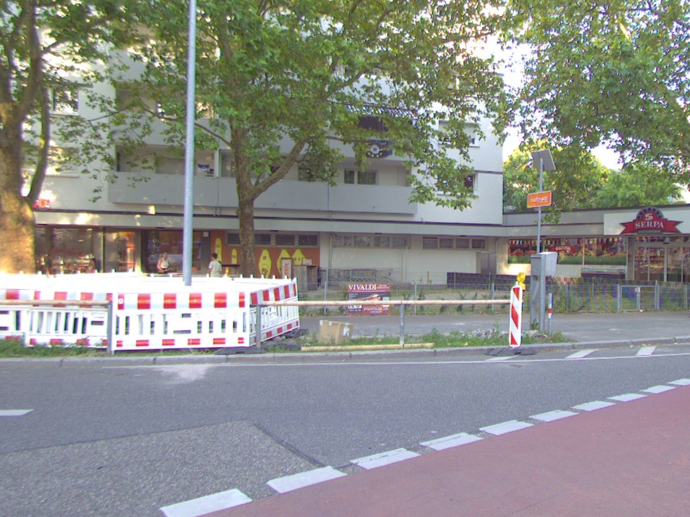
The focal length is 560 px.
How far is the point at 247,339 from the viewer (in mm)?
9518

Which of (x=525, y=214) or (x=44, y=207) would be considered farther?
(x=525, y=214)

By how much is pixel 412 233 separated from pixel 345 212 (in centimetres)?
389

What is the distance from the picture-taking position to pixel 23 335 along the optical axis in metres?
9.72

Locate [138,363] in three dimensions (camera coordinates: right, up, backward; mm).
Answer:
(-3112, -1544, -8907)

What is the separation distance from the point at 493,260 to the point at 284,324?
22046 millimetres

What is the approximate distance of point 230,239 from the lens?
29101mm

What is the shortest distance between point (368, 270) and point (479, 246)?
22.9ft

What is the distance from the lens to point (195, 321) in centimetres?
1386

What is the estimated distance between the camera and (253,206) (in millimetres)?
23582

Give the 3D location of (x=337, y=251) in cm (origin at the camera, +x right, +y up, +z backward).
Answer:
(-33, 37, -2985)

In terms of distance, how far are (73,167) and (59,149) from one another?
3.16ft

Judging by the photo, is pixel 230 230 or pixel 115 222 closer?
pixel 115 222

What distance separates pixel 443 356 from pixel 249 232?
15545mm

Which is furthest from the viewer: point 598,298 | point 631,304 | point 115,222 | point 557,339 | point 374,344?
point 115,222

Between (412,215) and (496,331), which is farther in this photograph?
(412,215)

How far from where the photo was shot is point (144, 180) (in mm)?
27697

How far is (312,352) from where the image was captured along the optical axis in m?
9.29

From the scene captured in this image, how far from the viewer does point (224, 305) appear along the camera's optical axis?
31.3 ft

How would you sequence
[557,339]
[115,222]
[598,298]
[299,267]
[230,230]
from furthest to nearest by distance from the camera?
[230,230], [115,222], [299,267], [598,298], [557,339]

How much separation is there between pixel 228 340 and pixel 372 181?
23.5 metres

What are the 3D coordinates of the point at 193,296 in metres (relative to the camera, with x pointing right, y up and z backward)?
(-2.45, -0.61, -9.52)

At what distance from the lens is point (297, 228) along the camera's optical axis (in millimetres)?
27576
